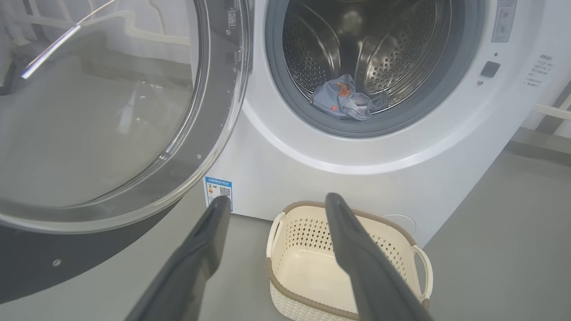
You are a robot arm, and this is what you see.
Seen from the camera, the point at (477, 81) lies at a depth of 365 mm.
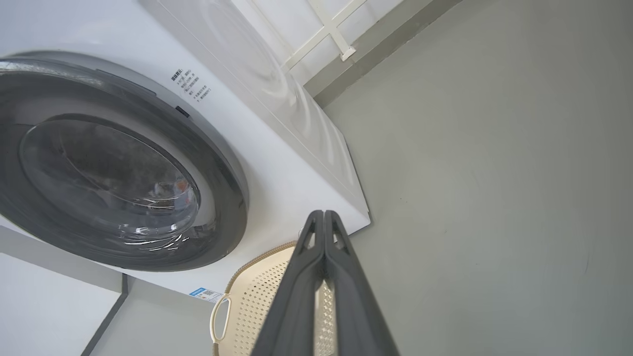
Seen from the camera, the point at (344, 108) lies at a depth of 1016 mm.
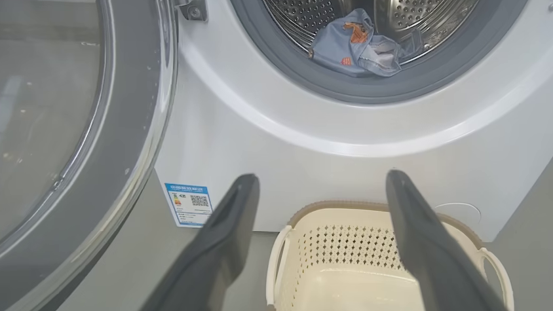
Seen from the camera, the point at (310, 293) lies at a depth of 510 mm.
